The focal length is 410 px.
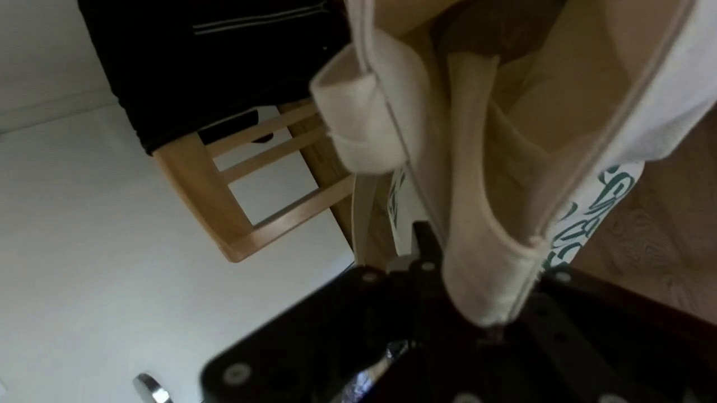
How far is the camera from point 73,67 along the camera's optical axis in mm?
1020

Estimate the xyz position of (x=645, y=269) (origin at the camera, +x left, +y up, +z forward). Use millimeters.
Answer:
(-760, -179, 1103)

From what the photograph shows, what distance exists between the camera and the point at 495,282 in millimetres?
92

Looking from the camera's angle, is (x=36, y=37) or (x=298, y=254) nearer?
(x=36, y=37)

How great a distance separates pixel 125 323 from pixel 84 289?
5.47 inches

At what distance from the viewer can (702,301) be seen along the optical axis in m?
1.060

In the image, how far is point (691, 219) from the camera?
992mm

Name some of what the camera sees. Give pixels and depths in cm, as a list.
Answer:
- bag [493, 268]: 9.1 cm
- wooden chair [207, 196]: 60.0 cm

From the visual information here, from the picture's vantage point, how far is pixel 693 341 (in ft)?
0.308

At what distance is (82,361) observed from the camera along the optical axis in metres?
1.052

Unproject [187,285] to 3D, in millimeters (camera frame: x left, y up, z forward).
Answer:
(528, -252, 1249)

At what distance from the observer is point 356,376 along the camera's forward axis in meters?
0.114

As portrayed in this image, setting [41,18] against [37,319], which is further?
[37,319]

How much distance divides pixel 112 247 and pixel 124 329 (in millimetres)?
228

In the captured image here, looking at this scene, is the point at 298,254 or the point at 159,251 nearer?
the point at 159,251

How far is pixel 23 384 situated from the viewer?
978 mm

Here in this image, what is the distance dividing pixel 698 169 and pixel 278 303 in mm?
1252

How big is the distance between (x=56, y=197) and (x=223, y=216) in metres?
0.775
